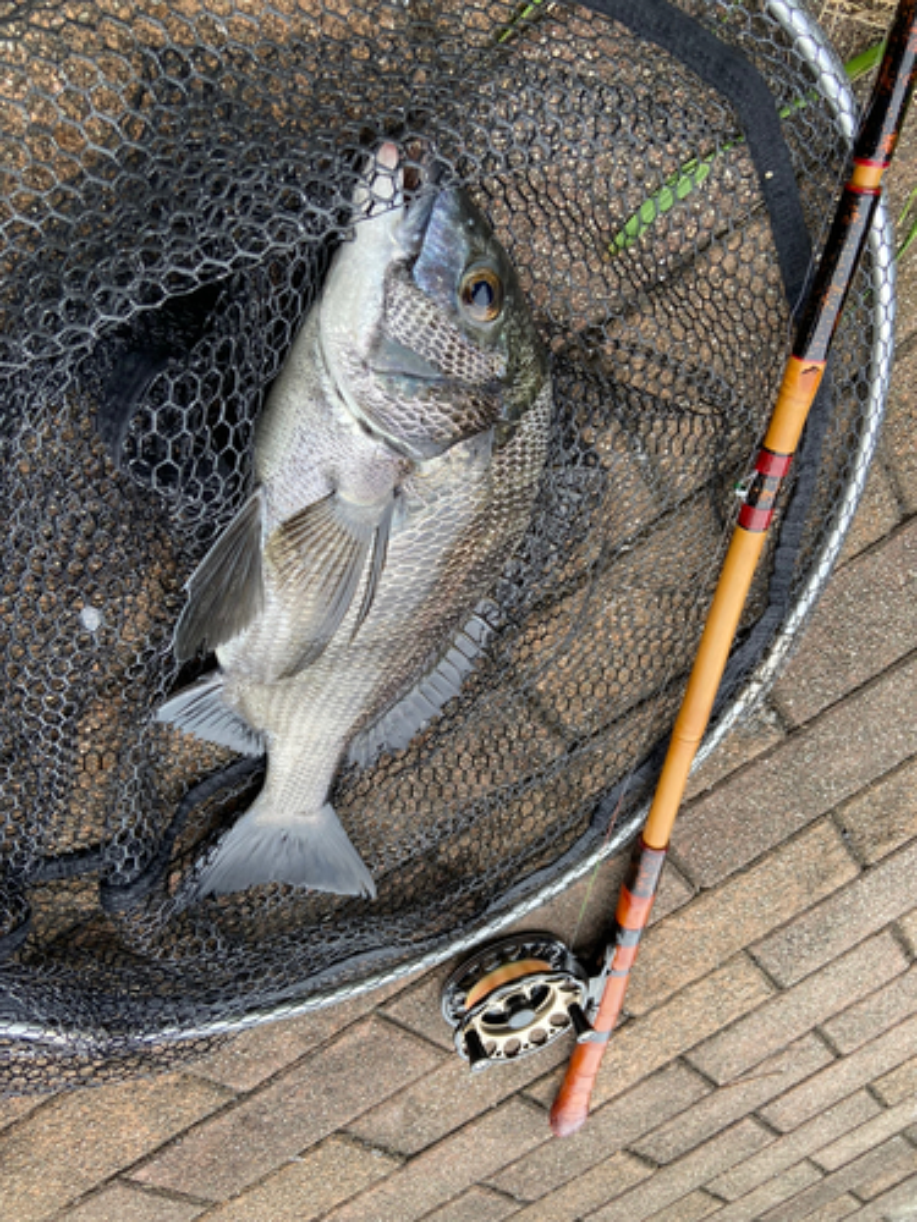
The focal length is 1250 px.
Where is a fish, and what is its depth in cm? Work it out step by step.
Pixel: (370, 524)
Edge pixels: (260, 883), (465, 194)
Apparent size = sqrt((465 - 260)^2 + (883 - 194)^2) = 719 px
Actual size: about 40.0 cm
Depth = focal length * actual size / apparent size = 1250 * 40.0 / 719 = 69.5 cm
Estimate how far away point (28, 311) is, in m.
0.60
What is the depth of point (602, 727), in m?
0.88
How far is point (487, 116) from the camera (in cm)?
61.0
